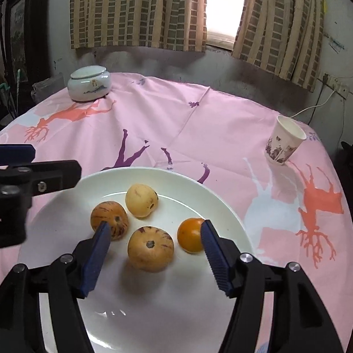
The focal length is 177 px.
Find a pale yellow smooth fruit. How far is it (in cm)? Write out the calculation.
Location: (141, 200)
Edge pixels: (129, 188), (152, 212)
Apparent size = √((152 − 129)² + (212 − 188)²) = 33 px
Actual size ≈ 3.8 cm
Depth = focal length × actual size ÷ apparent size = 177 × 3.8 ÷ 33 = 20.4 cm
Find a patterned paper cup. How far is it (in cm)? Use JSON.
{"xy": [285, 145], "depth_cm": 25.5}
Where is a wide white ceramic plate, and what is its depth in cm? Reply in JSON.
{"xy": [216, 198], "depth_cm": 20.1}
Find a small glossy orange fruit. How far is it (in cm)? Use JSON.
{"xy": [190, 235], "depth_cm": 16.8}
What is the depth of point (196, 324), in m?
0.129
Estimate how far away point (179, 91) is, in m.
0.473
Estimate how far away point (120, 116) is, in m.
0.364
